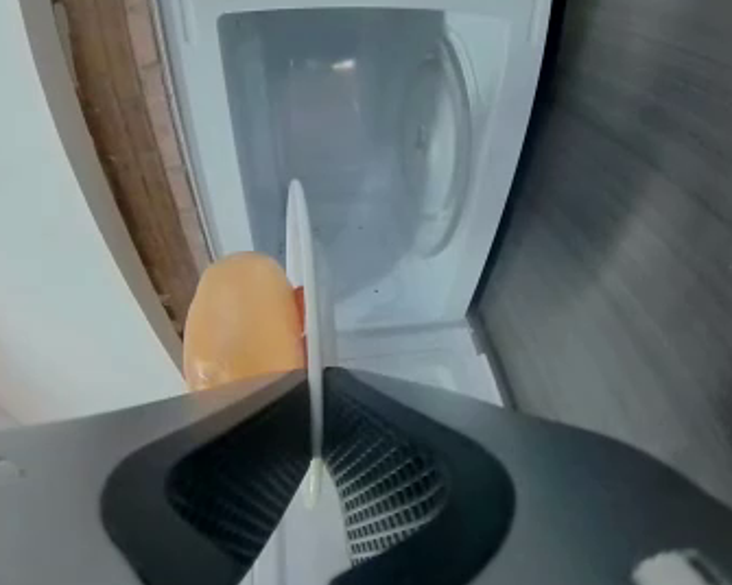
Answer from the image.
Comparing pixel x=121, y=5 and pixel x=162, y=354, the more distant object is pixel x=162, y=354.
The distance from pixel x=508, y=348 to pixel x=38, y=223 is 94.6 cm.
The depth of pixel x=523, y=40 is 16.2 cm.
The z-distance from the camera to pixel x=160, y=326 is 92.8 cm.
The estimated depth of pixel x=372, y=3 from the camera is 13.6 cm.
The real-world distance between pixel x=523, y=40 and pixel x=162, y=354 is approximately 118.3 cm.
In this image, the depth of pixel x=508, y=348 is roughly 31.6 cm.
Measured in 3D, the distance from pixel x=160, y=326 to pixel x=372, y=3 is 105.6 cm.
